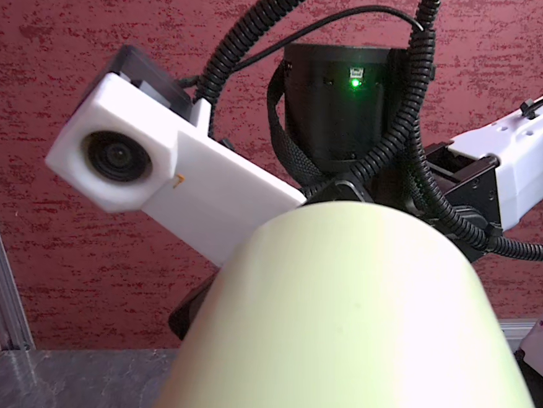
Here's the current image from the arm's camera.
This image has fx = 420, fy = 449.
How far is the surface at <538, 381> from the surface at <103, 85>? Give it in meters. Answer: 0.430m
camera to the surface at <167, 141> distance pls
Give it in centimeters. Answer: 14.8cm
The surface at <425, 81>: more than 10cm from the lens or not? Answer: yes
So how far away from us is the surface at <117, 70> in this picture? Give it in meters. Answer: 0.152m
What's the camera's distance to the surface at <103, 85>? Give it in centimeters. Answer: 14.2cm
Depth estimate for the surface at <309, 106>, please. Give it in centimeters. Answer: 21.7cm
